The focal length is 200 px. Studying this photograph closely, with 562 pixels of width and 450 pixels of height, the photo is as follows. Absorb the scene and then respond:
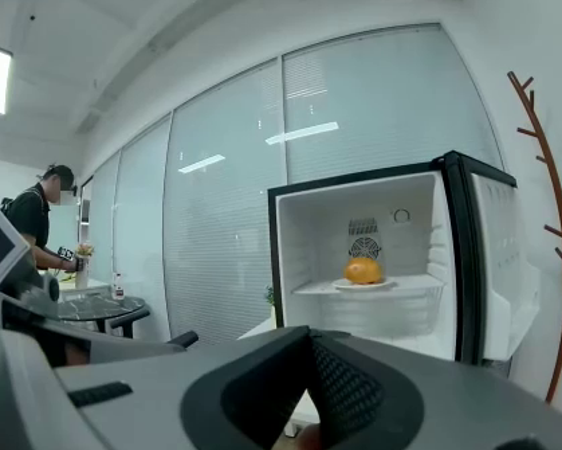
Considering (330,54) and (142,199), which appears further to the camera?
(142,199)

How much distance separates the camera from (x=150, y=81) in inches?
77.70

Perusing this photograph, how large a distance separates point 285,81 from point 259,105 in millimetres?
222

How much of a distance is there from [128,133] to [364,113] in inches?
101.57

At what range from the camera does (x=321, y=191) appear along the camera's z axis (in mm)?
442

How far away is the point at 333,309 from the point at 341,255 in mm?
176

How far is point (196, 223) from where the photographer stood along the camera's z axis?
1.337m

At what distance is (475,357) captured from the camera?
0.231 metres

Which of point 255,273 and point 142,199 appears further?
point 142,199

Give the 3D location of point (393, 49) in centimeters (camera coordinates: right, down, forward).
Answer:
(60.9, -101.3, 82.1)

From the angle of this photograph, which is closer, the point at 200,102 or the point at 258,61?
the point at 258,61

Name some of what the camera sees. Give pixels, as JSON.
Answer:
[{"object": "person", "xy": [40, 226]}]

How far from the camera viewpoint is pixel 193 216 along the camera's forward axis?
4.443 ft

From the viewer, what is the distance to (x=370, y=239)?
0.562 metres

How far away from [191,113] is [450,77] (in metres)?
1.807

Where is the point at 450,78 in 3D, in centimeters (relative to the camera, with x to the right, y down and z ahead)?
(83.8, -76.1, 68.1)

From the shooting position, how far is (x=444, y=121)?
0.701 metres

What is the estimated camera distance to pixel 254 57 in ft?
4.111
